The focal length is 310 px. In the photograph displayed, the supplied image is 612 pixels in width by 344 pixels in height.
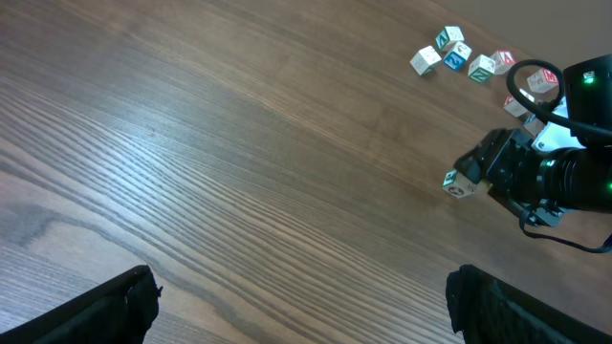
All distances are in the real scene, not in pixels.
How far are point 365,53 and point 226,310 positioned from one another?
16.72 inches

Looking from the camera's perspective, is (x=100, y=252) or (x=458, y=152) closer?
(x=100, y=252)

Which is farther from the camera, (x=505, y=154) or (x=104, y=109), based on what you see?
(x=104, y=109)

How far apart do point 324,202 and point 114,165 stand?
25.4 centimetres

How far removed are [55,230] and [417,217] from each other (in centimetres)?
42.7

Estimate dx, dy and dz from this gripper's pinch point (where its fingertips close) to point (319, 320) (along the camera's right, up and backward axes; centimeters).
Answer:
(1.6, -13.5, -25.6)

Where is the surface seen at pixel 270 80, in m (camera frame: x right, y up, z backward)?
(-0.053, 0.132, -0.444)

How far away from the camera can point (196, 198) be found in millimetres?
365

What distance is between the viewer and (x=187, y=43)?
17.07 inches

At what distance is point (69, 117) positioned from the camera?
1.189ft

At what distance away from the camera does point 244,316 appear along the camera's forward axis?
13.19 inches

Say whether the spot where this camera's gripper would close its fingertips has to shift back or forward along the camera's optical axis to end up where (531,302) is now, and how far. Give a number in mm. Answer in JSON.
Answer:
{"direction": "back", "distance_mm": 27}

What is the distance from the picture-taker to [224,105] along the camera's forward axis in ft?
1.358

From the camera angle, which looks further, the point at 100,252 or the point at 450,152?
the point at 450,152

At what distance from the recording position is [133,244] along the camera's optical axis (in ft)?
1.094

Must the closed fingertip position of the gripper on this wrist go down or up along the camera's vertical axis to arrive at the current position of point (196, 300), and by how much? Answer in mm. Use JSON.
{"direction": "down", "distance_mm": 103}

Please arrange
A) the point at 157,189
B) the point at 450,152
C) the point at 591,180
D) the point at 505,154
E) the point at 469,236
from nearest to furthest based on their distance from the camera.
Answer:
the point at 591,180
the point at 505,154
the point at 157,189
the point at 469,236
the point at 450,152

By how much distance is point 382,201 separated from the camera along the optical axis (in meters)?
0.422

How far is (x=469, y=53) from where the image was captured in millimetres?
527

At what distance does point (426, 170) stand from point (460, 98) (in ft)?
0.533

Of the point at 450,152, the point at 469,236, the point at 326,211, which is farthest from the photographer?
the point at 450,152

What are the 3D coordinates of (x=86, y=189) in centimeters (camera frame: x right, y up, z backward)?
(-24.4, -1.9, -34.1)

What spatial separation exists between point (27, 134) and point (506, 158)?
1.720 ft

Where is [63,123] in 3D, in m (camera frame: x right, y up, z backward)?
(-0.284, 0.057, -0.358)

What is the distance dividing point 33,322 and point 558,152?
0.372m

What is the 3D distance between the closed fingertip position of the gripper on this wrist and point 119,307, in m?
0.050

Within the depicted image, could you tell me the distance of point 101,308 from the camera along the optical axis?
71mm
